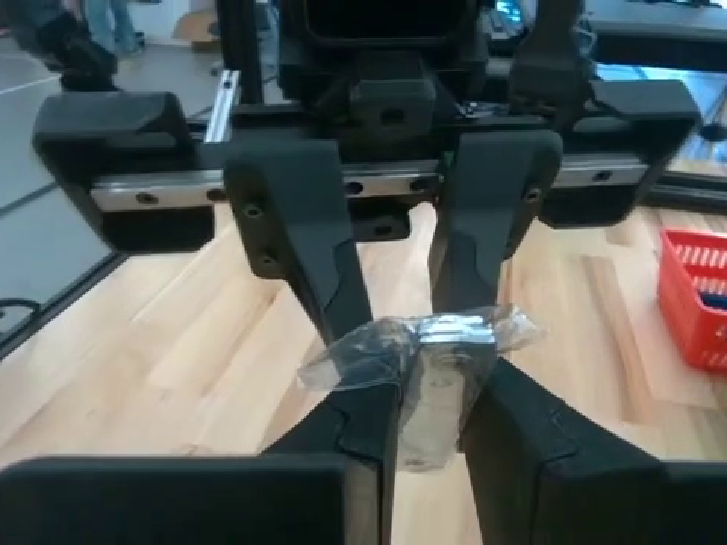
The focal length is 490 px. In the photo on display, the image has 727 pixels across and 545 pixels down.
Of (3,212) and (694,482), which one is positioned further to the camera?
(3,212)

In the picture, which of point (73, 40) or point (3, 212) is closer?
point (73, 40)

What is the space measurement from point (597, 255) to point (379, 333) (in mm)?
423

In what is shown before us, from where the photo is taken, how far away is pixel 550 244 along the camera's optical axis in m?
0.467

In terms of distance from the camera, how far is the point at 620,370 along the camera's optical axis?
32.8cm

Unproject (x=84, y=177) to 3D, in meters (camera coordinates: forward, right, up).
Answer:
(0.140, -0.077, 0.026)

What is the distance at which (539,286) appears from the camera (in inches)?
16.11

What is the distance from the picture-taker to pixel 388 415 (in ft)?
0.235

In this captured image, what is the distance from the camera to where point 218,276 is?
0.420 meters

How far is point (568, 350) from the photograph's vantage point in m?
0.345

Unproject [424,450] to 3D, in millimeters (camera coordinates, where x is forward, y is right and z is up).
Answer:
(97, 12, -35)

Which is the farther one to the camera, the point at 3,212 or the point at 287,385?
the point at 3,212

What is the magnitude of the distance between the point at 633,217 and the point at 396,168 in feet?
1.533

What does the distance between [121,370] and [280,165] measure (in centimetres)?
26.4

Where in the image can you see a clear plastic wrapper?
[432, 356]

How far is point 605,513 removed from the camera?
0.148ft

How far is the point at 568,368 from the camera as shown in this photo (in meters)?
0.329

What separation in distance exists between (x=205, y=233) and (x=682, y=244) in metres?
0.373
